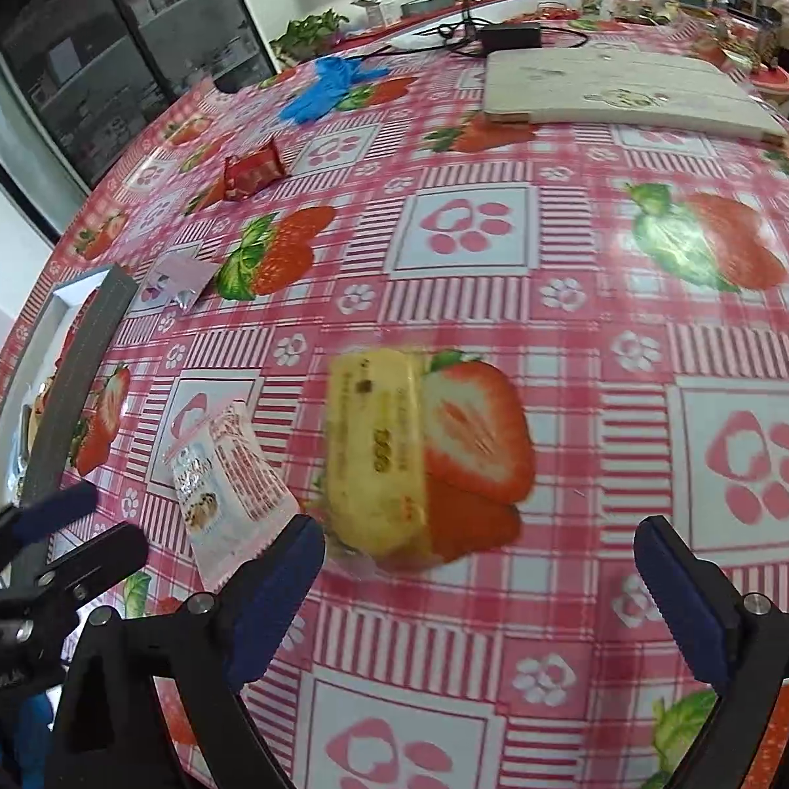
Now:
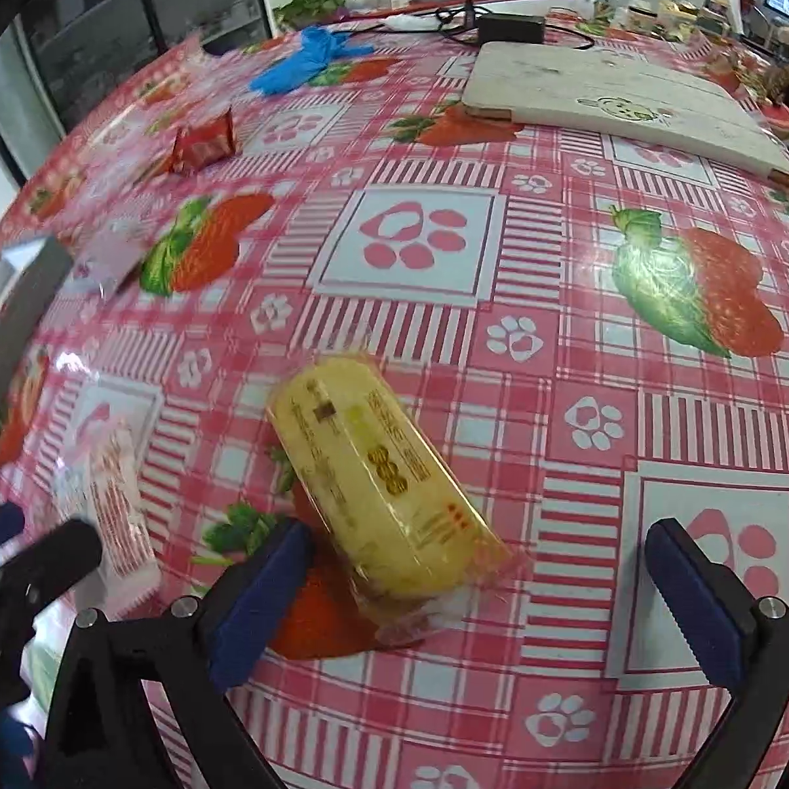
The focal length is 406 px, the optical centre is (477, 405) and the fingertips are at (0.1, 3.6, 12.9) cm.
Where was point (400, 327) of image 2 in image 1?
[470, 295]
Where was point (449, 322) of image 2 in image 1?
[509, 287]
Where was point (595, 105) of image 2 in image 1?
[599, 99]
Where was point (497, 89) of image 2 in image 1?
[511, 95]
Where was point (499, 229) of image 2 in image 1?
[536, 213]
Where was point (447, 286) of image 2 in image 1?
[502, 261]
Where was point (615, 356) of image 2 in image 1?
[645, 300]
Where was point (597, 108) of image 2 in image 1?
[601, 101]
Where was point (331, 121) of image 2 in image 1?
[369, 140]
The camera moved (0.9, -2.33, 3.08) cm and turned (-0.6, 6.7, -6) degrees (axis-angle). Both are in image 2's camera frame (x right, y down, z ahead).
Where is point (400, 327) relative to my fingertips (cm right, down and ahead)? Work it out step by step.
In image 1: (470, 295)
Lens distortion: small
With the camera's turn undone = (470, 295) rotated by (0.6, -6.7, 6) degrees = (434, 287)
Parallax in y = 287 − 327 = -40 px
Pixels from centre = 287 − 405 = -118 px
Depth = (focal length × move down − pixels from centre × move ahead) ÷ parallax = (406 × (-2.33) − (-118) × 3.08) ÷ (-40) = (-945.98 − (-363.44)) ÷ (-40) = -582.54 ÷ (-40) = 14.6 cm
Right of the camera ≈ -2.9 cm
Down from the camera ≈ -2.9 cm
From the fingertips = (right, down, depth) − fingertips = (-2.9, -2.9, 14.6) − (0.1, 3.6, 12.9) = (-3.0, -6.5, 1.7) cm
Between the fingers? no
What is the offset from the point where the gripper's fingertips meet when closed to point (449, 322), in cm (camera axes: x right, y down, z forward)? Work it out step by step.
In image 1: (509, 287)
Lens distortion: small
With the camera's turn undone = (509, 287) rotated by (0.6, -6.7, 6) degrees = (474, 284)
Parallax in y = 284 − 322 = -38 px
Pixels from centre = 284 − 405 = -121 px
Depth = (focal length × move down − pixels from centre × move ahead) ÷ parallax = (406 × (-2.33) − (-121) × 3.08) ÷ (-38) = (-945.98 − (-372.68)) ÷ (-38) = -573.3 ÷ (-38) = 15.1 cm
Right of the camera = (x − centre x) × depth ÷ focal length = (449 − 477) × 15.1 ÷ 406 = -1.0 cm
Down from the camera = (y − centre y) × depth ÷ focal length = (322 − 405) × 15.1 ÷ 406 = -3.1 cm
From the fingertips = (right, down, depth) − fingertips = (-1.0, -3.1, 15.1) − (0.1, 3.6, 12.9) = (-1.1, -6.7, 2.2) cm
Between the fingers? no
